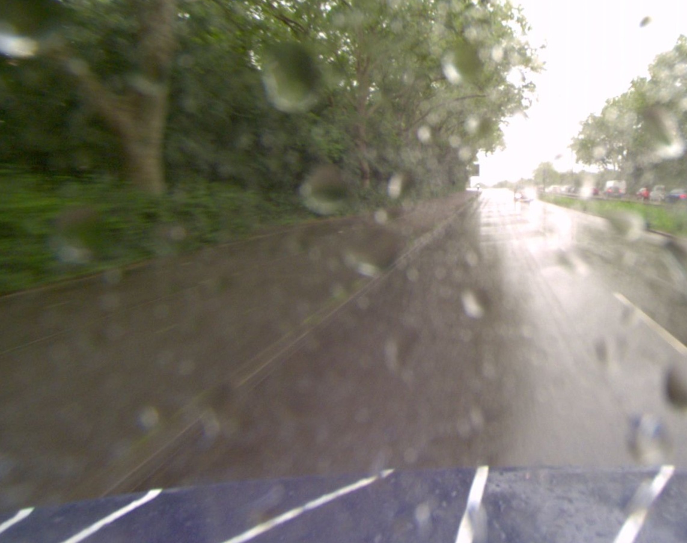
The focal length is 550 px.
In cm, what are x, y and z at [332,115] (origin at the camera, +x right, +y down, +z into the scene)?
(-35, -691, 2454)

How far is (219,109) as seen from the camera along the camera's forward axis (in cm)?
1672

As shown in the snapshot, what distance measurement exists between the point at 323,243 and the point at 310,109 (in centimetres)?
1115

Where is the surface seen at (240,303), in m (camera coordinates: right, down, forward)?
(-1.26, 0.39, 8.14)

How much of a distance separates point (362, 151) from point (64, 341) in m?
23.3

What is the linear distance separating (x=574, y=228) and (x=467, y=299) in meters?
11.5

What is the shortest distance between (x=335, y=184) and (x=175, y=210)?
12810mm

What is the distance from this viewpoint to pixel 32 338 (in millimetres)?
6781

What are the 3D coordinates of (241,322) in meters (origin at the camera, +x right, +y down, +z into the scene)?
(-1.08, 0.55, 7.12)

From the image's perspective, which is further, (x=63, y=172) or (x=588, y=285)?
(x=63, y=172)

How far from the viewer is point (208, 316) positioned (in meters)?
7.43

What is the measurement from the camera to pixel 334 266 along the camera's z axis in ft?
37.0

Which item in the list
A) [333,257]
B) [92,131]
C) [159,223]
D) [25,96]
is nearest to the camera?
[159,223]

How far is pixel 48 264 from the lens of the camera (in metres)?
8.81

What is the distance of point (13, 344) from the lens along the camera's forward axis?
6.63m

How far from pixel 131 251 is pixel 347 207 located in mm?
16035

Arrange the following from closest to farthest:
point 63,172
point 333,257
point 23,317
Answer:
point 23,317
point 333,257
point 63,172

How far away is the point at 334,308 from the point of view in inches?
299

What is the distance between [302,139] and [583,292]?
51.7ft

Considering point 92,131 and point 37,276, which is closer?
point 37,276

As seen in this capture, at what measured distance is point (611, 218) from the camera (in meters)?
21.5

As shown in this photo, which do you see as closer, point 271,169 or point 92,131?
point 92,131

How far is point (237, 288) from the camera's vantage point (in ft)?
30.0
